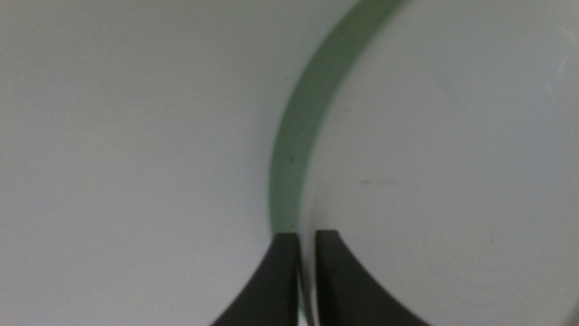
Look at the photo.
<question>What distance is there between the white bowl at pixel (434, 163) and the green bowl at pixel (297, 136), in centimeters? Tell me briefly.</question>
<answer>They're about 5.3cm apart.</answer>
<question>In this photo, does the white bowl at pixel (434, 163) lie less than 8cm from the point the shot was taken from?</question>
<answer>no</answer>
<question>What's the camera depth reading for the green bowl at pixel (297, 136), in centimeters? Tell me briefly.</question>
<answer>Roughly 16.0cm.</answer>
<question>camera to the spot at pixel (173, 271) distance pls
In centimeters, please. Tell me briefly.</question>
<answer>The depth is 16.6cm.</answer>
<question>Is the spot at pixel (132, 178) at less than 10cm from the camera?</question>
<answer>no</answer>
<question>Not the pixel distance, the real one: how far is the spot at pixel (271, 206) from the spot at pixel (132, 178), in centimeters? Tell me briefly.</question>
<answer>My estimate is 5.5cm.</answer>
